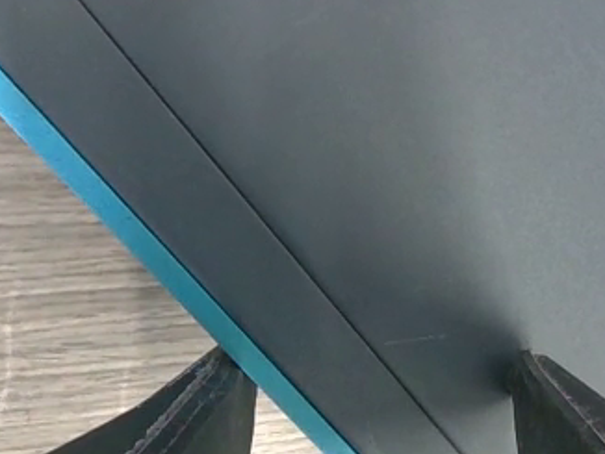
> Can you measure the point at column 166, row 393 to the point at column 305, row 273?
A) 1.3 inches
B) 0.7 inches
A
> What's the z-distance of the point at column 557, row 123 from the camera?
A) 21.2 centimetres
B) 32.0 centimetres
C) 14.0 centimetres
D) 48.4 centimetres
C
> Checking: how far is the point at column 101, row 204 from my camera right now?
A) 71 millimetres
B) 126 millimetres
B
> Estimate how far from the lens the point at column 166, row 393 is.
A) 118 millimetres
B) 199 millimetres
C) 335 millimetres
A
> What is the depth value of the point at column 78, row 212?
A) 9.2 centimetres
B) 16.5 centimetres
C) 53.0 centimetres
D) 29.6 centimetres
B
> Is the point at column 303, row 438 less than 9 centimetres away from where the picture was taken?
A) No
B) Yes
A
